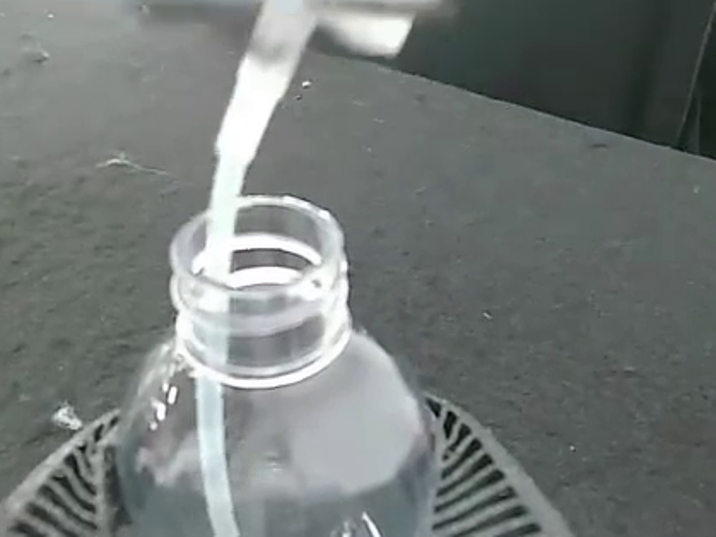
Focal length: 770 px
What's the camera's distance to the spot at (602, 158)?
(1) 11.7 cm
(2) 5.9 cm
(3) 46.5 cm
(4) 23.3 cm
(3) 46.5 cm
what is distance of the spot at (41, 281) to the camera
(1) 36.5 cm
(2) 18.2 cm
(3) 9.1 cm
(1) 36.5 cm
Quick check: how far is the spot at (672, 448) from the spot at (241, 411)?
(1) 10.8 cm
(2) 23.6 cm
(2) 23.6 cm
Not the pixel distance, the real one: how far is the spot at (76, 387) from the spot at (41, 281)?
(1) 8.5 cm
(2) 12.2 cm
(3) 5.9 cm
(1) 8.5 cm
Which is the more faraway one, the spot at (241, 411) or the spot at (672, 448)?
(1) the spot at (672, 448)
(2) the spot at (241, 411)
(1) the spot at (672, 448)
